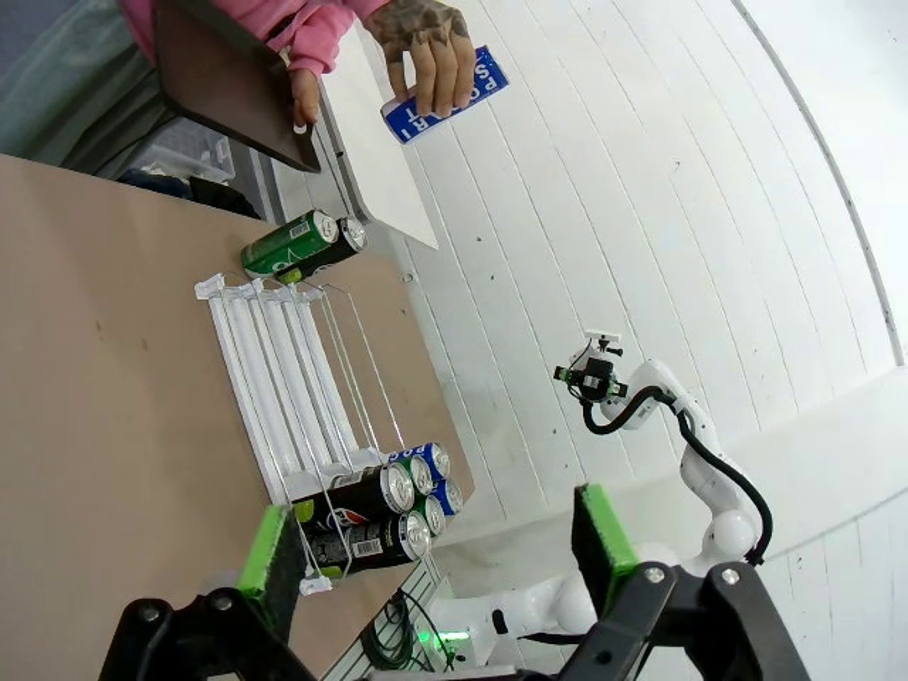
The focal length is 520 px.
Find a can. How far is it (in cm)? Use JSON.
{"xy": [307, 234], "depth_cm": 60.6}
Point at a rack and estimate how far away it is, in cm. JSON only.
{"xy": [275, 348], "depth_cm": 64.4}
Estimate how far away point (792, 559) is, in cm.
175.4
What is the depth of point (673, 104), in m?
1.887
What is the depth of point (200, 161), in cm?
183.4
